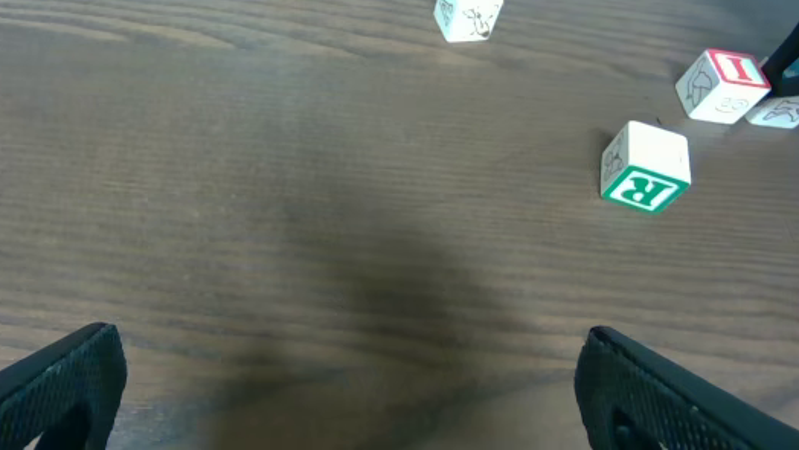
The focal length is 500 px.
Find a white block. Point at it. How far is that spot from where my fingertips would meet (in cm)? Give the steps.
Where the fingertips would meet: at (341, 351), depth ≈ 9.5 cm
White block: at (720, 86), depth ≈ 27.9 cm
Ahead = object depth - fingertip depth = 27.9 - 9.5 = 18.4 cm
Right of the fingertips ≈ 21.4 cm
Down from the fingertips ≈ -8.5 cm
Distance = sqrt(ahead^2 + right^2 + down^2) = sqrt(18.4^2 + 21.4^2 + (-8.5)^2) = 29.5 cm
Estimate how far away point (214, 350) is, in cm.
19.3
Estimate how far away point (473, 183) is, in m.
0.25
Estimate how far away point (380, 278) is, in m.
0.22
